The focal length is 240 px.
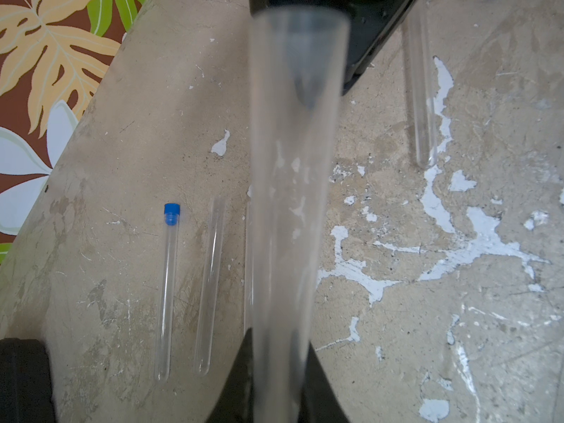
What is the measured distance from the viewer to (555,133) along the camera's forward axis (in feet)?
0.539

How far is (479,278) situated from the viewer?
15.9 centimetres

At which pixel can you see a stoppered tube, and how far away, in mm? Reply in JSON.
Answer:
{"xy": [167, 292], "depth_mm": 243}

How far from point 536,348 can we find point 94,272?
1.347 feet

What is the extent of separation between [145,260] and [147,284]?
26 mm

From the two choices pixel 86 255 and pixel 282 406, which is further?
pixel 86 255

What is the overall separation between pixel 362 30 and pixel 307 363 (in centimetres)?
13.8

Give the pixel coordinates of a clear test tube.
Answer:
(289, 182)

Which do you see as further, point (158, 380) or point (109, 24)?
point (109, 24)

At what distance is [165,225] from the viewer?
268mm

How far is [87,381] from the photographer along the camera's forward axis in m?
0.251

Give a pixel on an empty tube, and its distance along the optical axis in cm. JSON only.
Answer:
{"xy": [210, 285], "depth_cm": 22.8}

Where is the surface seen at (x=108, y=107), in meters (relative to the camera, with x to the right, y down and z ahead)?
(-0.286, -0.161, 0.380)

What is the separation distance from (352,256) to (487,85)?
161 mm

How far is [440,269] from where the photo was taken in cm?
16.8

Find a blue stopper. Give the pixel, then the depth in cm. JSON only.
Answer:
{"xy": [171, 213], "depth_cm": 25.3}

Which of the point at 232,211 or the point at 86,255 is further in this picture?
the point at 86,255

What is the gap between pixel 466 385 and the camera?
0.149 meters

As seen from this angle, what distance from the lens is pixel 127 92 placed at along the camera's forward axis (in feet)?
1.216

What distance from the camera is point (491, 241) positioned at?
0.162 m

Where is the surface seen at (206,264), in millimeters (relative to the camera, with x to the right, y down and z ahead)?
(-76, 49, 235)
